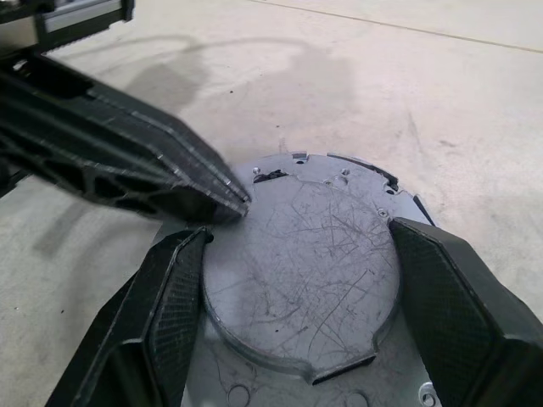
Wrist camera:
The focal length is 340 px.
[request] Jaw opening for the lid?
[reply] ~50 millimeters
